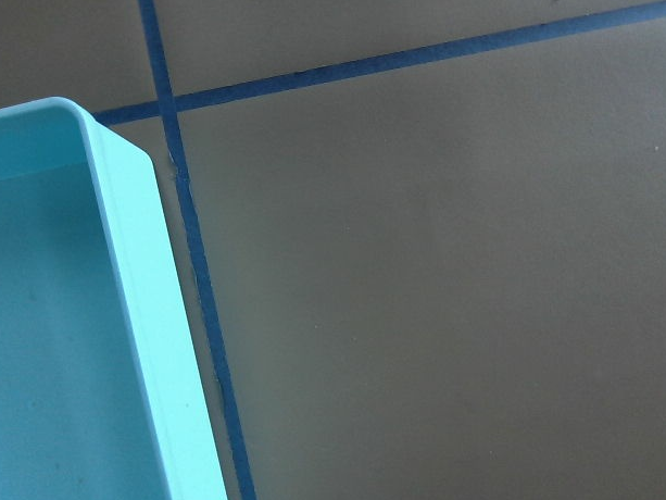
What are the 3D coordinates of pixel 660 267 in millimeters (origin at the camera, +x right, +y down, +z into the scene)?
(219, 12, 335)

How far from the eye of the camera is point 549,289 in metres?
0.34

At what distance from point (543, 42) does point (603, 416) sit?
0.25 metres

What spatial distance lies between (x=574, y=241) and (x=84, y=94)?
0.34 metres

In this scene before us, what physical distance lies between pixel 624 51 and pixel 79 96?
14.05 inches

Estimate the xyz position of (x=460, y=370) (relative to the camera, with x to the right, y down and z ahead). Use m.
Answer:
(0.086, 0.081, 0.341)

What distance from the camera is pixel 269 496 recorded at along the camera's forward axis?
0.35 m

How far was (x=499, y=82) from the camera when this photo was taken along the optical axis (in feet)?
1.07

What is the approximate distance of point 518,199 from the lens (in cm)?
33.2

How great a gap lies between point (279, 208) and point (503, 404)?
0.20 metres

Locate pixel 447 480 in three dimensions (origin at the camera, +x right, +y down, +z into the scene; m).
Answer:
(0.079, 0.159, 0.346)

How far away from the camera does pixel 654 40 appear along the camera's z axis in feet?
1.07

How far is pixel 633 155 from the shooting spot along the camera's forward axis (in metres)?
0.33

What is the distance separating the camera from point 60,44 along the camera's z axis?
1.075ft

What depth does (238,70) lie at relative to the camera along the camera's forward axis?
32.8cm

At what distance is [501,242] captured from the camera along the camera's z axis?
334mm

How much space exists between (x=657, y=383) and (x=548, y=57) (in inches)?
9.11

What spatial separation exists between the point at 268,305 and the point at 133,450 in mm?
136
